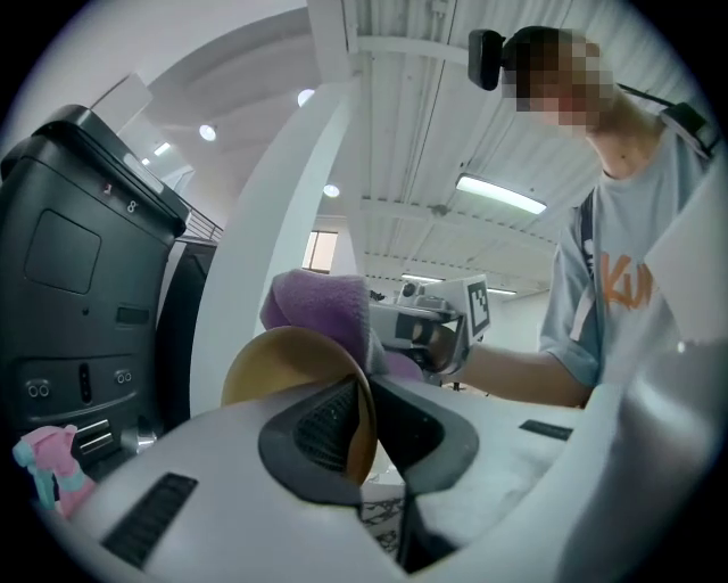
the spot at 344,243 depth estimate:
227.6 inches
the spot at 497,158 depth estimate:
48.4 inches
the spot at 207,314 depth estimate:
16.4 inches
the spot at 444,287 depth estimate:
6.5 inches
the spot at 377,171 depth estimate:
70.5 inches
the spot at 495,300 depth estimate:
178.5 inches
